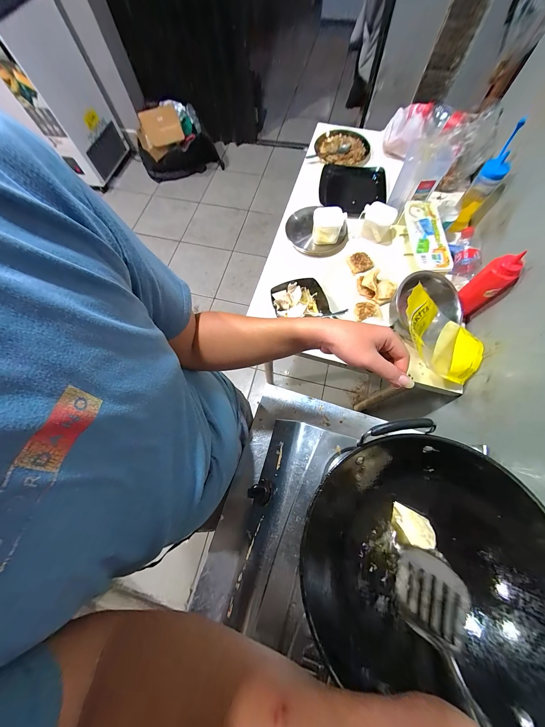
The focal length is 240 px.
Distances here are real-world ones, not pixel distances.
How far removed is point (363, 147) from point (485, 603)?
48.42 inches

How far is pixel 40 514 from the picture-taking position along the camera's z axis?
14.9cm

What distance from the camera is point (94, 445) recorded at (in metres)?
0.179

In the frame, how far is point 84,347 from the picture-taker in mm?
170

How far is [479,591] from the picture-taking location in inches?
12.60

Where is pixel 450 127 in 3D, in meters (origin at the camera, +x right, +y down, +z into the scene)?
(0.552, -0.732, 0.741)

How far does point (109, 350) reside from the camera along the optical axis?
0.187 meters

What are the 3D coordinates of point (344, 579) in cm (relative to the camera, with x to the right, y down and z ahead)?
(10.4, 31.0, 34.2)

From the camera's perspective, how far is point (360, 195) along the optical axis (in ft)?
2.855

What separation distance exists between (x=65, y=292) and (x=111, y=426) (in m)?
0.103

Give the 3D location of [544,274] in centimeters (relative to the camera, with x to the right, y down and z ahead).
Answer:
(56.8, -18.6, 49.9)

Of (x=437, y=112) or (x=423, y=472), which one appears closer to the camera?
(x=423, y=472)

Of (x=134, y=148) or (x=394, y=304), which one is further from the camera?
(x=134, y=148)

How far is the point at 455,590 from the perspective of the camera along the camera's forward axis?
0.301m

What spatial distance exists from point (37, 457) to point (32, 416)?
0.027m

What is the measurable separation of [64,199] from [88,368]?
0.123m

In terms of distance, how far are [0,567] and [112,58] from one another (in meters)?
2.644

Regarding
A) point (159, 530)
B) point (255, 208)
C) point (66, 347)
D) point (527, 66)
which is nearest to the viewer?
point (66, 347)

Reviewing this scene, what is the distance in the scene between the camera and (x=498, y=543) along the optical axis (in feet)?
1.053

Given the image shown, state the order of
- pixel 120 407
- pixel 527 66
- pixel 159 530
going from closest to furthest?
pixel 120 407
pixel 159 530
pixel 527 66

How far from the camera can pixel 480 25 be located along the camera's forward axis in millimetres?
1147

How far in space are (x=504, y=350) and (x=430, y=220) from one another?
41.1 cm

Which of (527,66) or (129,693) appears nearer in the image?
(129,693)
